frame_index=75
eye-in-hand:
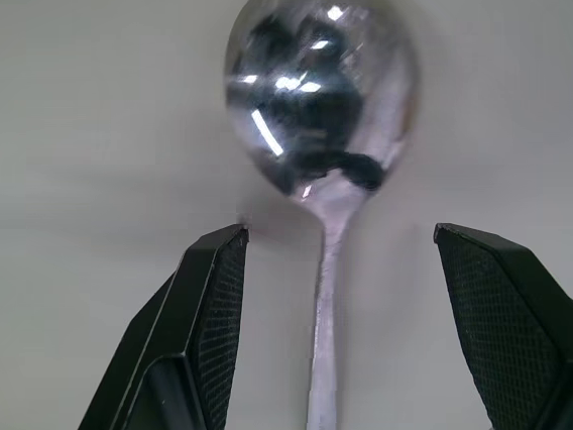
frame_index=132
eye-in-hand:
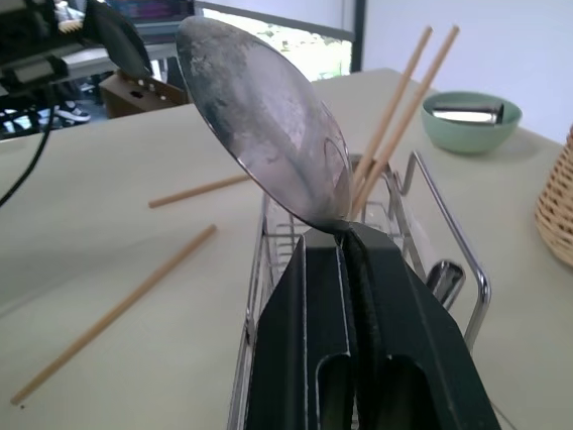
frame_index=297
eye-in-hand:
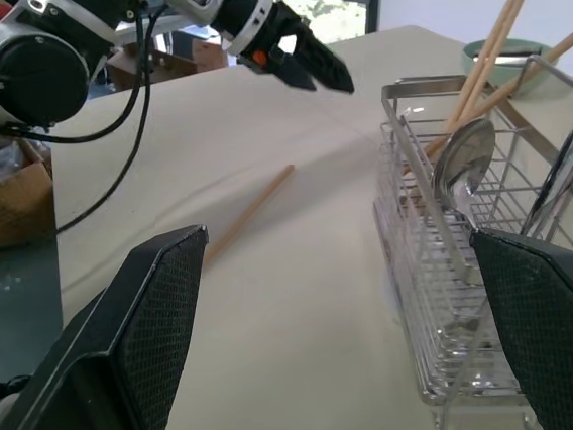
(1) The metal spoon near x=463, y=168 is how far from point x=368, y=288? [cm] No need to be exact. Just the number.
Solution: 16
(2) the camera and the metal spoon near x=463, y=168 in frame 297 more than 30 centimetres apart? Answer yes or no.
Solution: No
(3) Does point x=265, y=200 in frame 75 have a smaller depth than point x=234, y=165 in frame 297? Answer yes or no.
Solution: Yes
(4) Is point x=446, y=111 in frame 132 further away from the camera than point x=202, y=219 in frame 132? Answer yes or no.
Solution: Yes
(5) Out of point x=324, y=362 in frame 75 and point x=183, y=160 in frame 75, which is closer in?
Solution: point x=183, y=160 in frame 75
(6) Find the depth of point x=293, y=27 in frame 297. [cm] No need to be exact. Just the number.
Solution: 33
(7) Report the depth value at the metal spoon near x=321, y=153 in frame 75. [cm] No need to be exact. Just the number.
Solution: 9
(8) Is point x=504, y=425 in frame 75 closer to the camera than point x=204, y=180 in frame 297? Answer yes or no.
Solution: Yes
